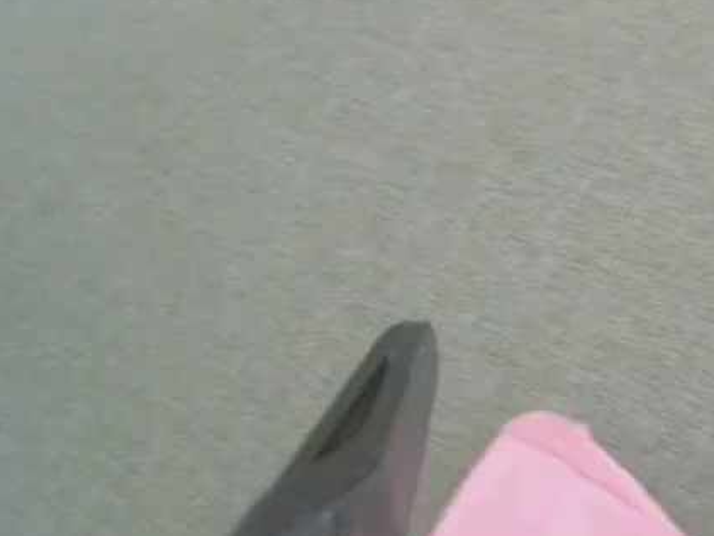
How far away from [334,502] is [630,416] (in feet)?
0.550

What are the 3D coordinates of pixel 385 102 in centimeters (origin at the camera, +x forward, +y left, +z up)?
(32.3, -1.2, 6.2)

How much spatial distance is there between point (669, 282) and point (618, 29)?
0.366ft

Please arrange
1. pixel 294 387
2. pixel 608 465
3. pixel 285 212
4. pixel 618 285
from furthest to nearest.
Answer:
1. pixel 285 212
2. pixel 294 387
3. pixel 618 285
4. pixel 608 465

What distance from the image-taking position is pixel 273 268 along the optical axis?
304 millimetres

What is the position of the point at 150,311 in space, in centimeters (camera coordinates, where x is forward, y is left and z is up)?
(31.7, 6.9, -1.5)

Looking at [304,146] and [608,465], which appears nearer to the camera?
[608,465]

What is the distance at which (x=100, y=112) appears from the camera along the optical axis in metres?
0.380

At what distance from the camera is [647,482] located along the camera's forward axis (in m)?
0.219

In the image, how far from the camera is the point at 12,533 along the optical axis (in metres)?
0.299

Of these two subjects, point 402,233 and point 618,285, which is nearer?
point 618,285

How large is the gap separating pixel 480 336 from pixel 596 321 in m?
0.036

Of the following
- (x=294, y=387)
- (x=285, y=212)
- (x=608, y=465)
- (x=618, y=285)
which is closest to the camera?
(x=608, y=465)

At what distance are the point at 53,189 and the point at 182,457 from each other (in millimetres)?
138

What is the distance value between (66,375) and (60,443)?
2.4 cm

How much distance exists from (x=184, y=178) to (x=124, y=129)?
4.5cm

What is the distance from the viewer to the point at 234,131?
13.54 inches

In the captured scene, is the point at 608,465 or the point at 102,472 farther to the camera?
the point at 102,472

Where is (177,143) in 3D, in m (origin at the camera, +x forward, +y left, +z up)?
(0.353, 0.067, 0.049)

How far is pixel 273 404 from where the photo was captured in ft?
0.914

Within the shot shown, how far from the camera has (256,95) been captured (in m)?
0.350

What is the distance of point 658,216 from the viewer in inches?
10.07

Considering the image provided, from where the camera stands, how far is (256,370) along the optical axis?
11.29 inches
